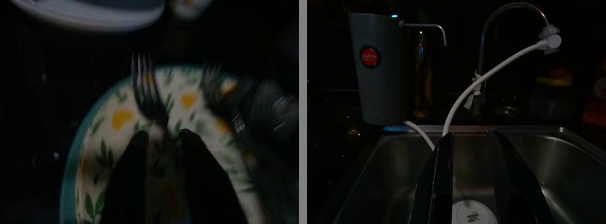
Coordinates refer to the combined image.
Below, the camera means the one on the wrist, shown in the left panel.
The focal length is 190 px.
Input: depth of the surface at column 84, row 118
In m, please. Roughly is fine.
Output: 0.13 meters
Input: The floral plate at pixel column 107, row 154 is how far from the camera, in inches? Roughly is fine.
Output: 5 inches
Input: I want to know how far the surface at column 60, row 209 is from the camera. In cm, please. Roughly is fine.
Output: 10 centimeters
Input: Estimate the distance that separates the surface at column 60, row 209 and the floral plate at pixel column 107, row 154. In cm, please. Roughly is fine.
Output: 4 centimeters
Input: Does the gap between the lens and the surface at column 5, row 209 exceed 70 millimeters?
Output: yes
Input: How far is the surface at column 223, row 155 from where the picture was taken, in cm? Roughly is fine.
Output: 14 centimeters
